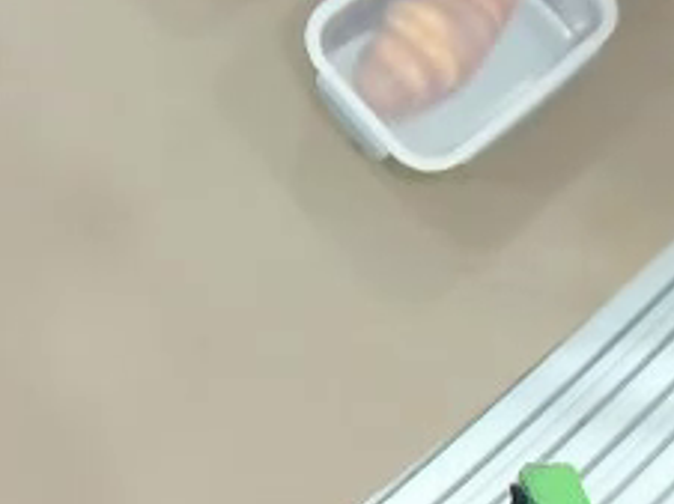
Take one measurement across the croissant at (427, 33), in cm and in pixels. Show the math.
Real span ~ 7.6 cm
Edge pixels: (385, 10), (482, 64)
Apparent span = sqrt((482 - 385)**2 + (64 - 10)**2) = 111 px
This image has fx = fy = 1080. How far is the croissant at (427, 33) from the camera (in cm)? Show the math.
Depth = focal length * real span / apparent span = 1080 * 7.6 / 111 = 73.9 cm
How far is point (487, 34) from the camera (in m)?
0.718
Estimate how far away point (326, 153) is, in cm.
71.4
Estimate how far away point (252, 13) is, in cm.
73.8
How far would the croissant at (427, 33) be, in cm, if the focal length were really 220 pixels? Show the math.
Depth = focal length * real span / apparent span = 220 * 7.6 / 111 = 15.1 cm
